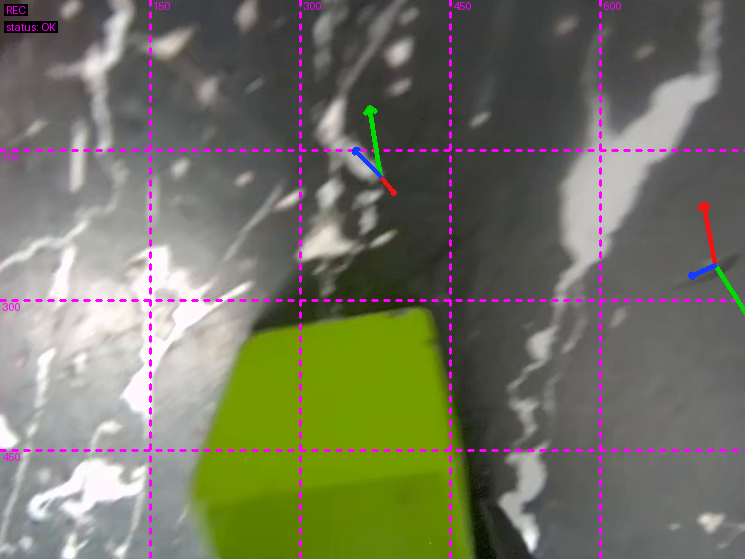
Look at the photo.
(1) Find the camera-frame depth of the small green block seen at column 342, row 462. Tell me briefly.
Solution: Somewhere near 59 millimeters.
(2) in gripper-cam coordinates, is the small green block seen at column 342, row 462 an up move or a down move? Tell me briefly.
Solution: The gripper should go up.
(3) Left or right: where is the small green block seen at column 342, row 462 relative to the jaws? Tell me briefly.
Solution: My answer: left.
